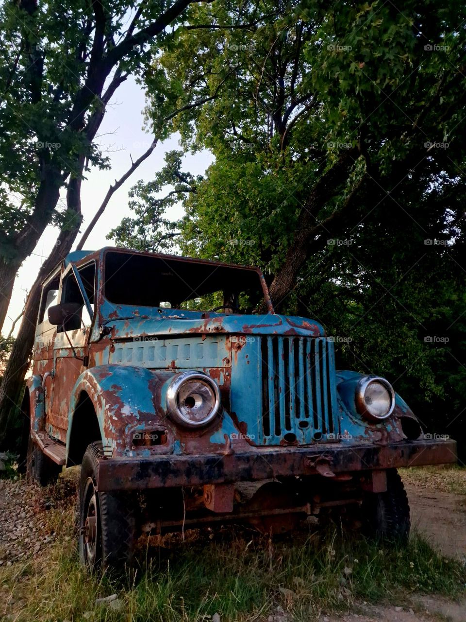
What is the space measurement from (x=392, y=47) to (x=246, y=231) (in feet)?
17.3

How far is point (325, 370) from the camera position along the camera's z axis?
3455 millimetres

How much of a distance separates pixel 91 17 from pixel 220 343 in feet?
21.1

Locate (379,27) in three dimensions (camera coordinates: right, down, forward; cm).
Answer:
(139, -268, 468)

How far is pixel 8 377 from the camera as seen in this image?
8.41m

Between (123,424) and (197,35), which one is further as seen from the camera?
(197,35)

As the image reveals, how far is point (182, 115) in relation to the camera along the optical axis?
1448cm

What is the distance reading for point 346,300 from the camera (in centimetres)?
1202

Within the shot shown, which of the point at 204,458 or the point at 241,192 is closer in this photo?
the point at 204,458

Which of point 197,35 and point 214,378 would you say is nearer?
point 214,378

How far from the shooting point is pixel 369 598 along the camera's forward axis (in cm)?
298

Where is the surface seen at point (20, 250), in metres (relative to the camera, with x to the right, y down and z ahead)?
(-2.95, -0.84, 6.85)

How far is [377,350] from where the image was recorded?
11281 mm

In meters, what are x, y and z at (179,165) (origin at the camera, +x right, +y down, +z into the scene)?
(-1.99, -5.39, 18.27)

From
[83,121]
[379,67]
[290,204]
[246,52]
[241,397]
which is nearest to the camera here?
[241,397]

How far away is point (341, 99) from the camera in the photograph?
5516mm

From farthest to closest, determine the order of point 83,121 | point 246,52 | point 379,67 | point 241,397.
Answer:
point 246,52 > point 83,121 > point 379,67 > point 241,397

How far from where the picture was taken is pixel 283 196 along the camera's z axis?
9656mm

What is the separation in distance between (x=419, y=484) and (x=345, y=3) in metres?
6.66

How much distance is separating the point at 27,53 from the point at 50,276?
10.8 ft

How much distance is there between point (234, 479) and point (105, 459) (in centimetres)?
72

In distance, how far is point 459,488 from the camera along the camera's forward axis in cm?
717

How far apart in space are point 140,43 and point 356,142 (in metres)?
3.55
